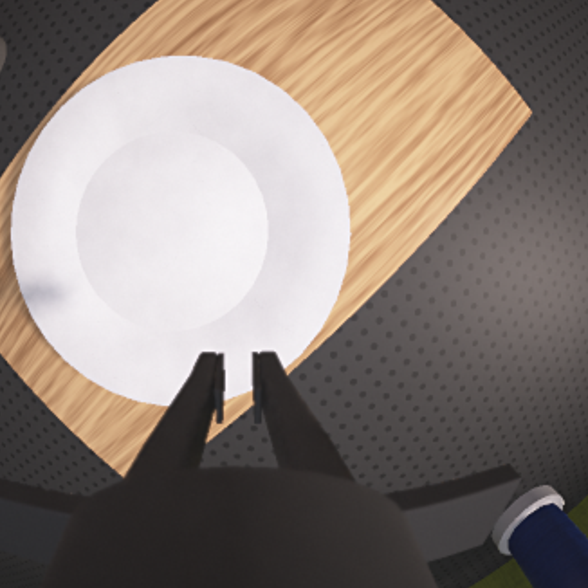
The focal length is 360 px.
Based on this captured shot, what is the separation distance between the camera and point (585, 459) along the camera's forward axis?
0.30m

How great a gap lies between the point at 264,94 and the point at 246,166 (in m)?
0.05

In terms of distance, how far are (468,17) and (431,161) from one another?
14.2cm

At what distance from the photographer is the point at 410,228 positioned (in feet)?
0.79

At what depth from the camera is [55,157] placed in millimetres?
199

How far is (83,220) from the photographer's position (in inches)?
8.59

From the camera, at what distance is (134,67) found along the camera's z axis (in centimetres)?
18.9

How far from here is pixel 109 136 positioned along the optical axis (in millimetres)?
206

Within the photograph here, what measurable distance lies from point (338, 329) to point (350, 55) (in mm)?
194

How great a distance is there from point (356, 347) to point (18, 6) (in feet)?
1.35

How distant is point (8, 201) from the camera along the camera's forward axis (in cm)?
21.3

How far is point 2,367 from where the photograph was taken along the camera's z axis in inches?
9.35

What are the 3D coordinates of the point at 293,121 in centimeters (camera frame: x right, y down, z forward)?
(0.2, -10.5, 20.7)

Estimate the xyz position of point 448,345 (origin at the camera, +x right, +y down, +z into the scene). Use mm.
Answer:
(118, 39, 260)

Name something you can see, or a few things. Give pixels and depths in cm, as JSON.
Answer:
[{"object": "plate", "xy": [179, 226], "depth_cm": 22.5}]
